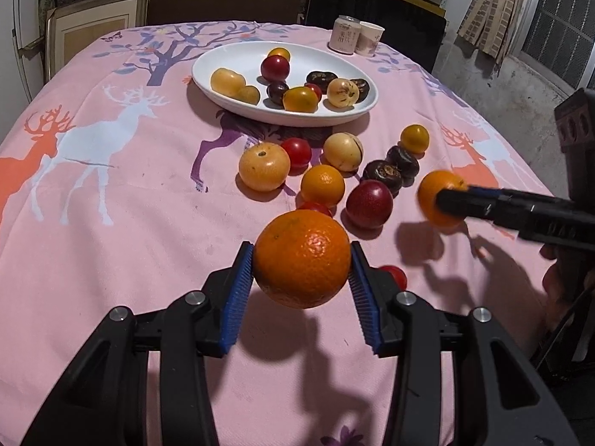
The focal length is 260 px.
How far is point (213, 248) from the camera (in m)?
0.17
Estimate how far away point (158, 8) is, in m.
0.97
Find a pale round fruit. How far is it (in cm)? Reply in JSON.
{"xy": [342, 148], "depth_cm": 24.3}
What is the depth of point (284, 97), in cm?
27.3
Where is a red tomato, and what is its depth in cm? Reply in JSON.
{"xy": [299, 150], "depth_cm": 23.6}
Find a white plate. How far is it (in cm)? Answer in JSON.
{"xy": [245, 58], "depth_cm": 38.8}
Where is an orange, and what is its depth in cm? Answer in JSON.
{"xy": [302, 252], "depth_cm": 9.7}
